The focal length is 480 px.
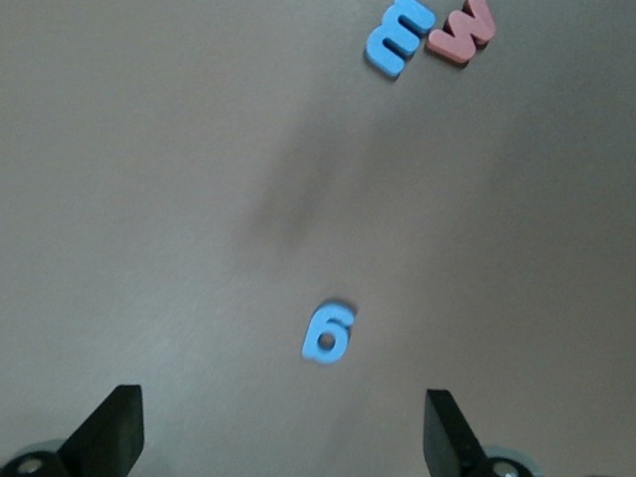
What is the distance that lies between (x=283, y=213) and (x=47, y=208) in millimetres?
133

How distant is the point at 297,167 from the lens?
0.863ft

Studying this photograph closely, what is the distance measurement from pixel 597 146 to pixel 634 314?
99mm

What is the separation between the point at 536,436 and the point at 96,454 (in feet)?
0.833

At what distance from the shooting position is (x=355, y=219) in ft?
0.874

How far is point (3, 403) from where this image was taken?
0.281 metres

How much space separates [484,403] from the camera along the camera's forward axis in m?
0.280

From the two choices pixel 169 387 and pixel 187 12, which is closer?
pixel 187 12

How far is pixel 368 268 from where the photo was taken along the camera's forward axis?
10.63 inches

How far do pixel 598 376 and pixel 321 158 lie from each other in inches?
8.00

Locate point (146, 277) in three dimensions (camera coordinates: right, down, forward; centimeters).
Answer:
(-9.7, 2.2, 27.1)

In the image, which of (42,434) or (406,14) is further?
(42,434)

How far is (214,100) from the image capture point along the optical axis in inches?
10.18

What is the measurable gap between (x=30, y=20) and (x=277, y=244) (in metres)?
0.180

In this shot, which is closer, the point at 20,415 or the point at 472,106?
the point at 472,106

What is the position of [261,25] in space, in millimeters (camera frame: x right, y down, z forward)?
(-30, -114, 253)

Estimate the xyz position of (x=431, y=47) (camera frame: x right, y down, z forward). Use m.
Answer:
(0.060, -0.101, 0.252)

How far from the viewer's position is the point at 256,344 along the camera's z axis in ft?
0.905

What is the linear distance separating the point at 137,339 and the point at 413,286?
0.528 feet

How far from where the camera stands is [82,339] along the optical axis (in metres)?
0.276

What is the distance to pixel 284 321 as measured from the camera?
0.274 m
